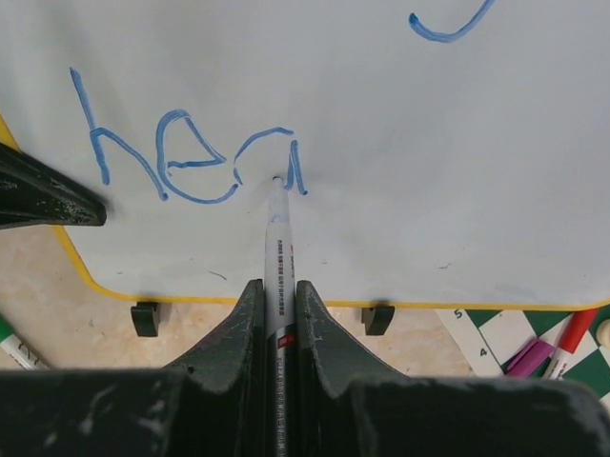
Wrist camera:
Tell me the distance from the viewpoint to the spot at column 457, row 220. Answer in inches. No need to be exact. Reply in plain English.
Measured from the camera, the spot at column 457, row 220 is 8 inches away.

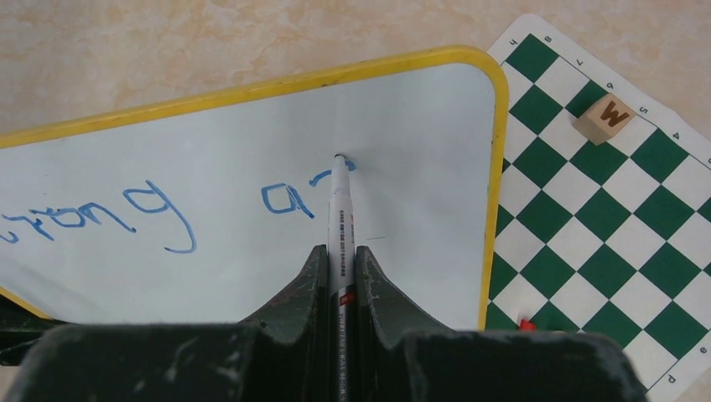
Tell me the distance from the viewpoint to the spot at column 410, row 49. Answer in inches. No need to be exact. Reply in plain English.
Measured from the camera, the spot at column 410, row 49 is 15 inches away.

